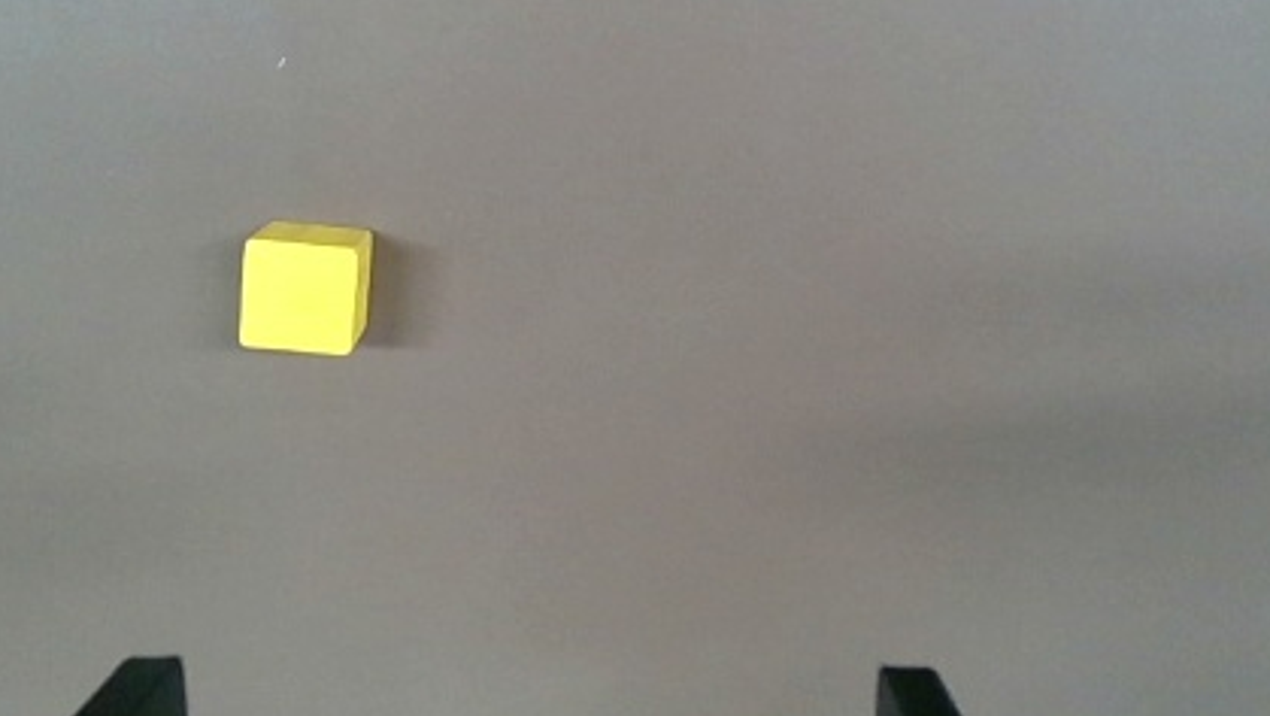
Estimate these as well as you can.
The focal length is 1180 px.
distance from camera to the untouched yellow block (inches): 20.4
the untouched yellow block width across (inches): 2.1
